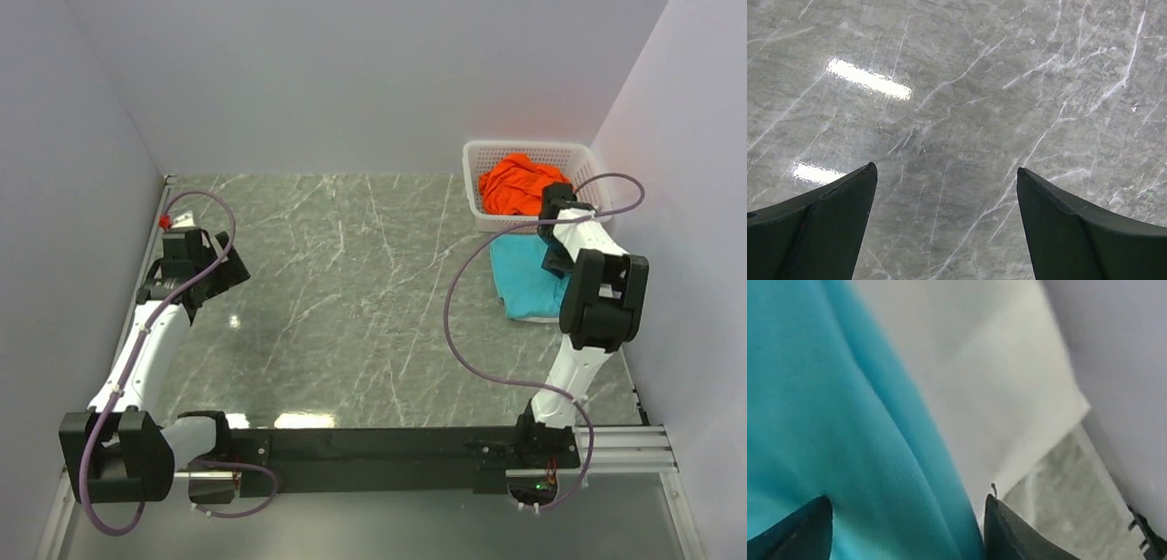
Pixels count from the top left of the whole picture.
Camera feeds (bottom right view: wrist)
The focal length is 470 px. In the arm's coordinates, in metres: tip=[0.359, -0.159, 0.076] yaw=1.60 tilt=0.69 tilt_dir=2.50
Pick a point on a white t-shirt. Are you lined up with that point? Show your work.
White t-shirt: pixel (936, 324)
Going straight down, the gripper lands at: (906, 510)
Gap right in the picture ≈ 0.033 m
Gap up in the picture ≈ 0.053 m
Picture right, in the arm's axes = (cos(yaw), sin(yaw)) = (cos(1.60), sin(1.60)) = (-0.029, 1.000)
Picture up, in the arm's axes = (-sin(yaw), cos(yaw)) = (-1.000, -0.029)
Move = gap right × picture right + gap up × picture up = 0.033 × (-0.029, 1.000) + 0.053 × (-1.000, -0.029) = (-0.054, 0.031) m
Goal = tip + move = (0.359, -0.159) + (-0.054, 0.031) = (0.305, -0.128) m
Distance to move = √((-0.054)² + 0.031²) = 0.062 m
Lined up (within 0.02 m)? 0.062 ≥ 0.02, so no
